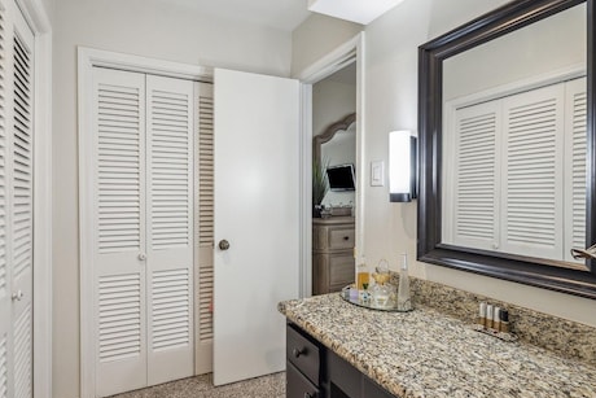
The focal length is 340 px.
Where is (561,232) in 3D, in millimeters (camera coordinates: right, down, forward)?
(772, 102, 1112)

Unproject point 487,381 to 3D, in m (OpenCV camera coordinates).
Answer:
(0.46, 0.45, 0.90)

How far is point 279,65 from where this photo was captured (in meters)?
2.62

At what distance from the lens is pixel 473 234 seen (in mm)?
1355

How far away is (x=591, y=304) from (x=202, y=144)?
2.12 metres

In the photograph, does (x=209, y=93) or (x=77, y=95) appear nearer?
(x=77, y=95)

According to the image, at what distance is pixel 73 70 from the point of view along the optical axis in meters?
1.89

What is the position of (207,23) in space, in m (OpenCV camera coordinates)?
(-0.64, -1.22, 2.33)

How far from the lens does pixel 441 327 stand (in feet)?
4.15

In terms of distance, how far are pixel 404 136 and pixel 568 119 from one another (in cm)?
55

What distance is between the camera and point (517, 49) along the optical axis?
4.05 feet

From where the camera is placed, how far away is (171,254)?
7.38ft

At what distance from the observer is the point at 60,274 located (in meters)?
1.83

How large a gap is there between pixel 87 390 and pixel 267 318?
1.20 m

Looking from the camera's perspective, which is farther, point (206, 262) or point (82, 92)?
point (206, 262)

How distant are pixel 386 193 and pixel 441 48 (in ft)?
2.15

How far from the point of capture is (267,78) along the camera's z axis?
2396mm

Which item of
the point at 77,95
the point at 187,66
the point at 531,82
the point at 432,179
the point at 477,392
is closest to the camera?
the point at 477,392

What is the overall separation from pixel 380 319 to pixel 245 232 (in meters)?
1.22

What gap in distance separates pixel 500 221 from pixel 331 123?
8.28ft

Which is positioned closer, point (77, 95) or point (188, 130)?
point (77, 95)

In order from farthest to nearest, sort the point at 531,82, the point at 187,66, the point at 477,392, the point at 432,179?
the point at 187,66
the point at 432,179
the point at 531,82
the point at 477,392

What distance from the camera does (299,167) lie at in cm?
260
